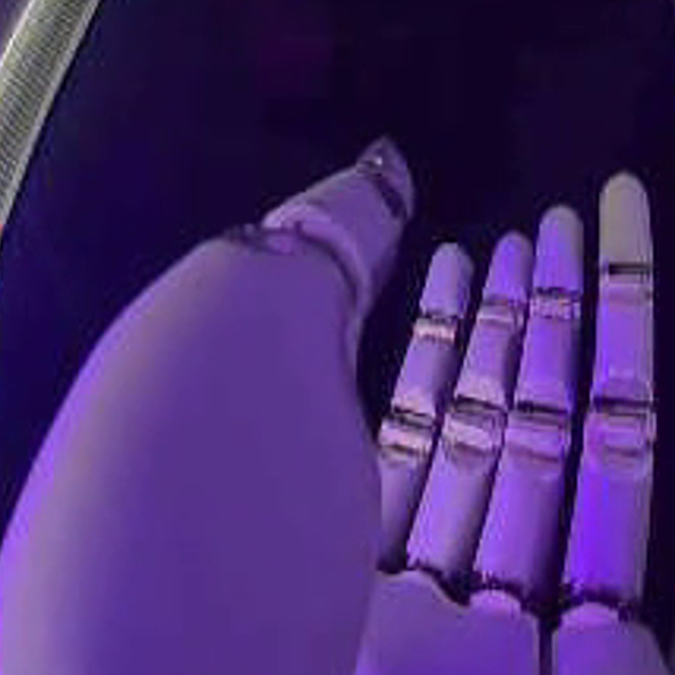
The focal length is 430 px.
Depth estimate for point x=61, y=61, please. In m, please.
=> Approximately 1.199 m.
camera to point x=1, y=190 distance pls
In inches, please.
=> Approximately 40.6 in.
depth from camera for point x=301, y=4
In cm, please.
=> Approximately 88.6 cm.
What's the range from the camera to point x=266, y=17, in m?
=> Approximately 0.912 m.
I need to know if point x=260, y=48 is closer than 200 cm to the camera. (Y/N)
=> Y.
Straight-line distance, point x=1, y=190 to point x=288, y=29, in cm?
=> Approximately 95.9 cm.
